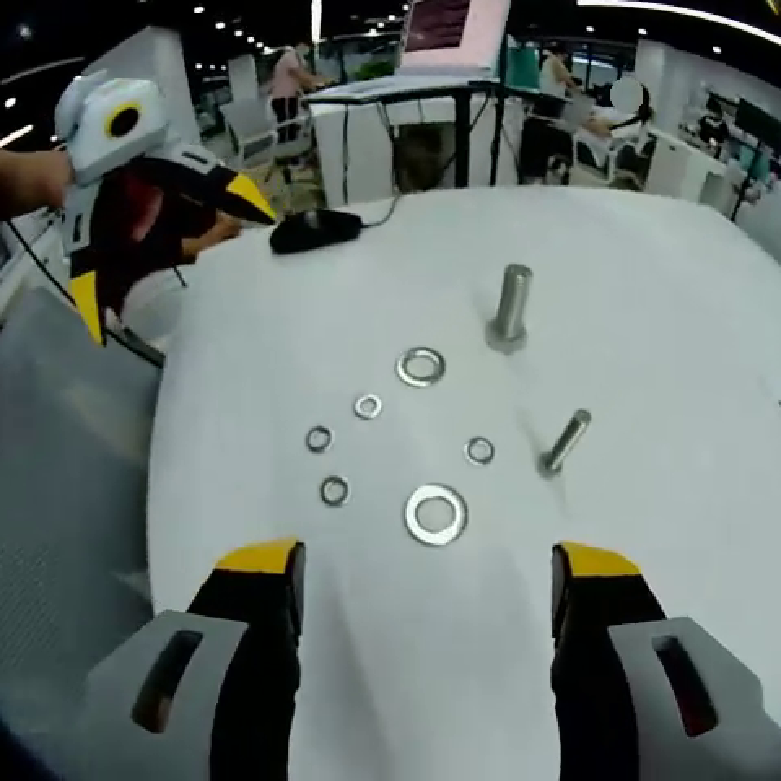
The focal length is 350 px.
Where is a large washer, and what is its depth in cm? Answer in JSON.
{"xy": [438, 516], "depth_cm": 18.4}
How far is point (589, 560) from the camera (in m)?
0.084
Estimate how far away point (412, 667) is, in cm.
13.5
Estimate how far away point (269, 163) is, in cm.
186.0
